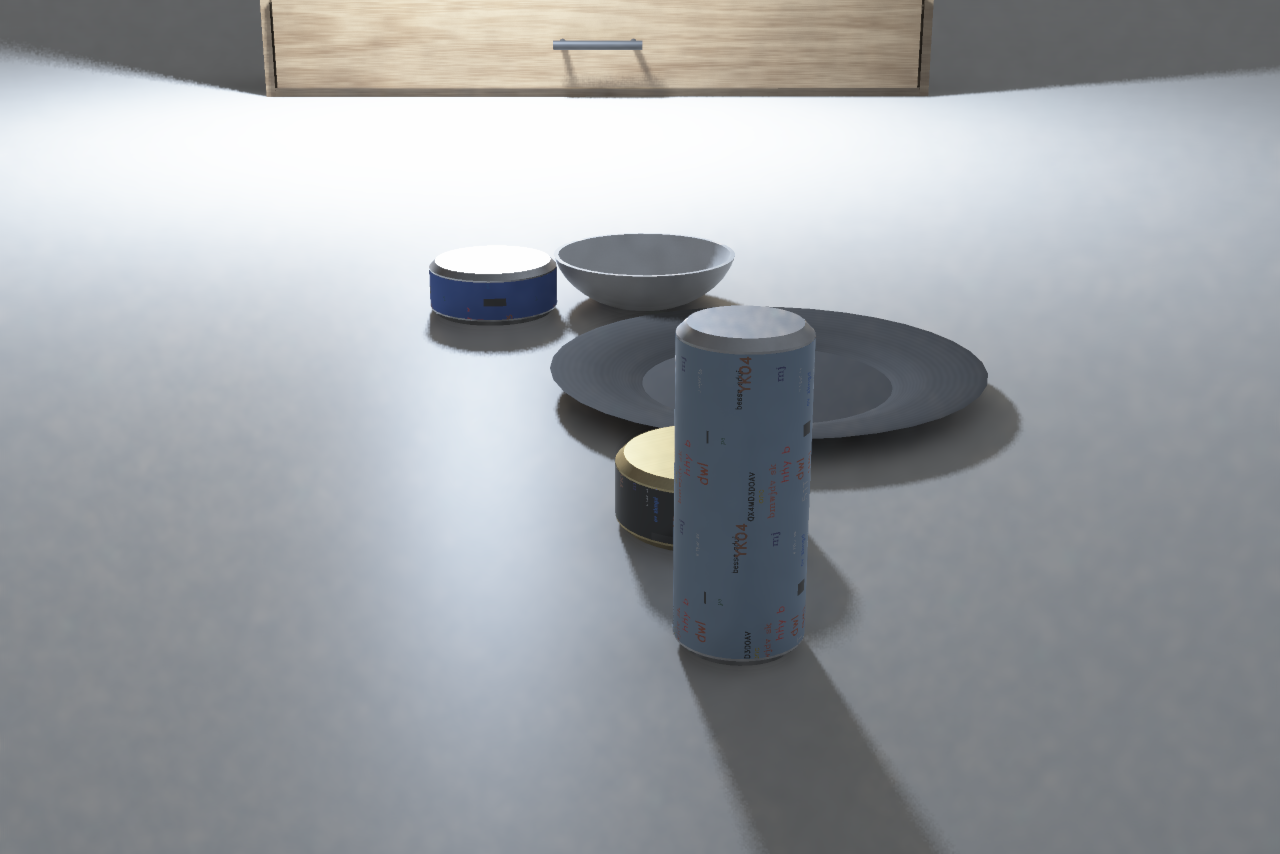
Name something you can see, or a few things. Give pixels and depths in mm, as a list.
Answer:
- can (742,482): 643 mm

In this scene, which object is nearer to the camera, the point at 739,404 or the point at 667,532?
the point at 739,404

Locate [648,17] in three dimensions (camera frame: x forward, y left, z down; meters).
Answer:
(1.991, -0.010, -0.475)

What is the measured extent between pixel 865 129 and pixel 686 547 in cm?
123.5

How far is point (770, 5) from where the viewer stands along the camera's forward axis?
198.8cm

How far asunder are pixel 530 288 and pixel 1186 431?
423mm

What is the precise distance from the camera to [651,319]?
1.084 m

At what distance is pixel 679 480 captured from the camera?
2.169 feet

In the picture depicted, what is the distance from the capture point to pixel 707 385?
2.084 ft

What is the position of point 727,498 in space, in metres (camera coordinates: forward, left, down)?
(0.646, -0.033, 0.027)

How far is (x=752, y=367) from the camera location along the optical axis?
628mm

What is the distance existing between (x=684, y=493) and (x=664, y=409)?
28.4 centimetres

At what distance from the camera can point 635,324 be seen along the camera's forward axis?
1075 mm

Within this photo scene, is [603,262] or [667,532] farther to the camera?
[603,262]

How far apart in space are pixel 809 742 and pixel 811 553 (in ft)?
0.554

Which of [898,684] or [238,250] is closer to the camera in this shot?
[898,684]

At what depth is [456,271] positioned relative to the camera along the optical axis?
1115 millimetres

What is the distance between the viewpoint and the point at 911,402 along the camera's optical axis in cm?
94.4
